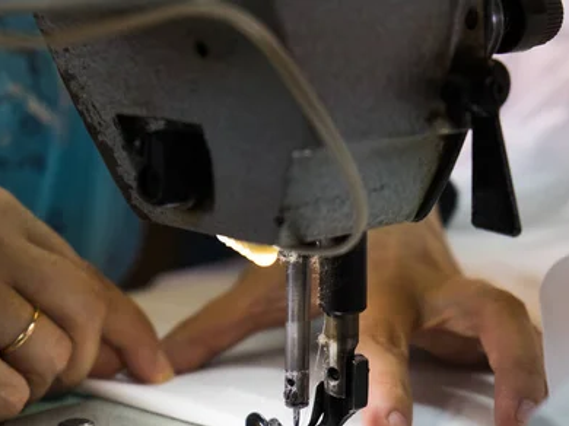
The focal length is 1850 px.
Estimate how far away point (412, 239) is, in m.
0.664
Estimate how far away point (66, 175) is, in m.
0.762
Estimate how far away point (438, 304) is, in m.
0.621
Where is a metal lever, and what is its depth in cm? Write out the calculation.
Position in the image: (488, 143)
Edges: (474, 62), (501, 234)
Size in the image = sqrt((501 - 474)**2 + (234 - 62)**2) = 174 px
Physical size ~ 4.4 cm
Depth = focal length * physical size / size in the image = 1850 * 4.4 / 174 = 46.8 cm
